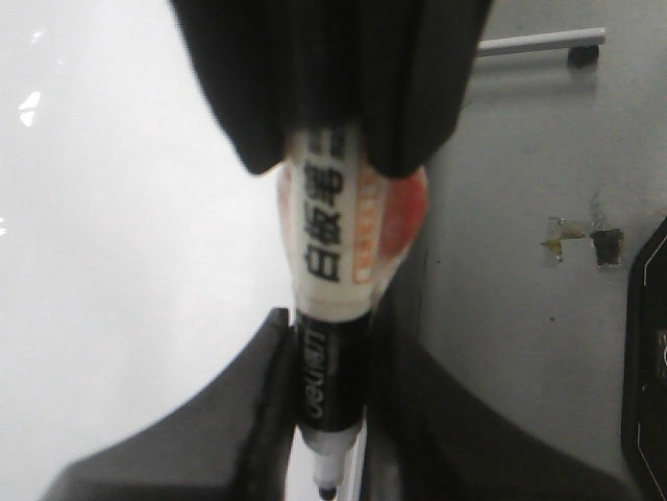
Between the spot at pixel (289,333) and the spot at pixel (505,303), what's the distance, in m?
0.990 m

Which one is less deep in the scene, the spot at pixel (267,447) or the spot at pixel (505,303)?
The spot at pixel (267,447)

Tell me the distance from the viewpoint to the spot at pixel (511,370). (Unit: m)
0.979 m

Which of the spot at pixel (289,333) and the spot at pixel (178,261) is at the greater distance from the camera?
The spot at pixel (178,261)

If I'm looking through this camera, how far away is the spot at pixel (266,457), in m?
0.067 m

the depth at the spot at pixel (526,36), in m?
1.138 m

